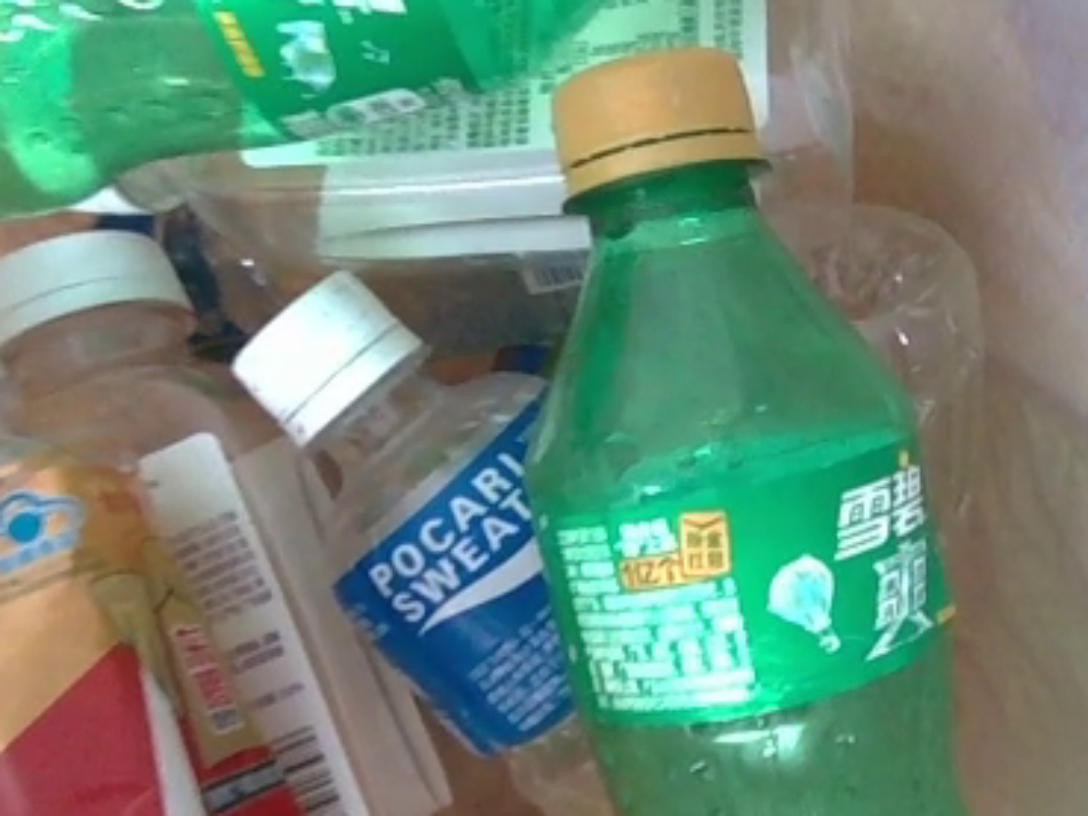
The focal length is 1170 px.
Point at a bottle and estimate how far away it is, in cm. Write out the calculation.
Position in the image: (744, 570)
Edges: (563, 627), (936, 553)
Size in pixels = sqrt((936 - 563)^2 + (627 - 553)^2) = 380 px
True size: about 5.5 cm
Depth = focal length * true size / size in pixels = 1170 * 5.5 / 380 = 16.9 cm
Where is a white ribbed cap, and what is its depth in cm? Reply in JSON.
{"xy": [69, 275], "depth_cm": 23.4}
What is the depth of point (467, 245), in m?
0.22
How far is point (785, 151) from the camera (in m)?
0.20
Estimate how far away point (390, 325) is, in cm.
22.6
